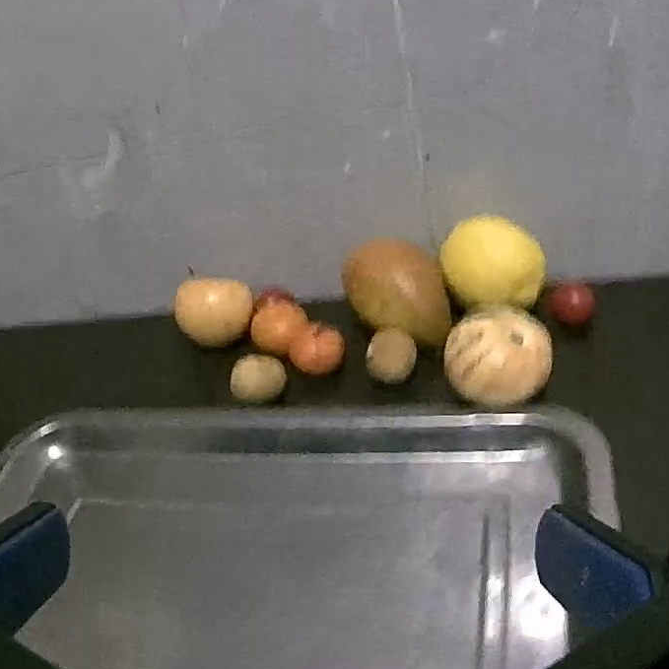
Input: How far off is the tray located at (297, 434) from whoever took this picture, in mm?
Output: About 348 mm.
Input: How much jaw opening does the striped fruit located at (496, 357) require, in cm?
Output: About 5.3 cm.
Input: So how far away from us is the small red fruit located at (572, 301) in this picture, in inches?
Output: About 14.7 in.
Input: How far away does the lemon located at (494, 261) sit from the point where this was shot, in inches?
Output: About 15.0 in.
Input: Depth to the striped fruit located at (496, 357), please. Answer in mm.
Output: About 325 mm.
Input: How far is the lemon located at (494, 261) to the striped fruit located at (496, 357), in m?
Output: About 0.077 m.
